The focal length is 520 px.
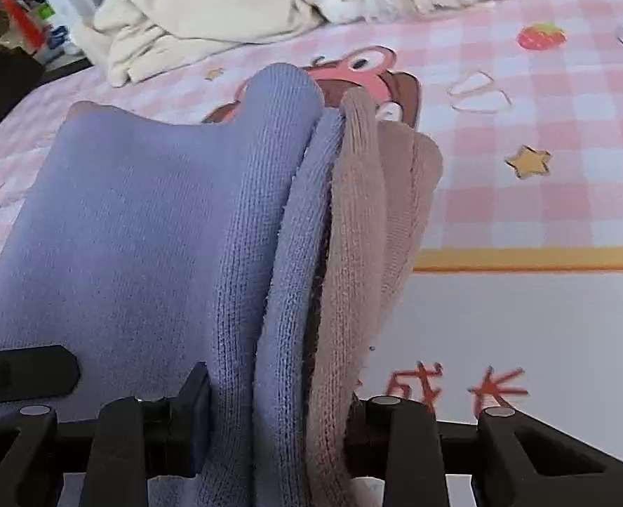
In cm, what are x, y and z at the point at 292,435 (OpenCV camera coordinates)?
(-0.4, 4.0, 11.1)

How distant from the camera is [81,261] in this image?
17.1cm

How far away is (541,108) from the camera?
295 millimetres

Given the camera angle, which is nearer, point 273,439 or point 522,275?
point 273,439

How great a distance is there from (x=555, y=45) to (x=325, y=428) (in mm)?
338

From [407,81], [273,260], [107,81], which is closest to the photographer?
[273,260]

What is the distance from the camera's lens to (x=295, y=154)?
0.146 meters

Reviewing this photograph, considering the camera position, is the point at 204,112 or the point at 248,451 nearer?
the point at 248,451

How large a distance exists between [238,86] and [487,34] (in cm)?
22.0

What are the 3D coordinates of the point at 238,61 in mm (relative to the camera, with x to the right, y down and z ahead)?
(-68, -187, 484)

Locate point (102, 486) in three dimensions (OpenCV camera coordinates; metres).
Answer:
(-0.028, 0.033, 0.064)

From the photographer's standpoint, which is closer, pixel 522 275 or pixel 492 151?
pixel 522 275

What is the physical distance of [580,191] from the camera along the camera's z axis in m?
0.247

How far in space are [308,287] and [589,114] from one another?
245 millimetres

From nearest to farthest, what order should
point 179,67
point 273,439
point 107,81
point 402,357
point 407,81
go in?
point 273,439
point 402,357
point 407,81
point 179,67
point 107,81

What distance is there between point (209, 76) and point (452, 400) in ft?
1.311

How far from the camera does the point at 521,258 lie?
237mm

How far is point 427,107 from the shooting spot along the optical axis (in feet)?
1.093

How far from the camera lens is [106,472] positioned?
67mm

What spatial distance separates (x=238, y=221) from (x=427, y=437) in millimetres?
78

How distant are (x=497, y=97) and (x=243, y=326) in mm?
262

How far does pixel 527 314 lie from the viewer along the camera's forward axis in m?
0.219

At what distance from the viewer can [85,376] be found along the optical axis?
15.3 centimetres
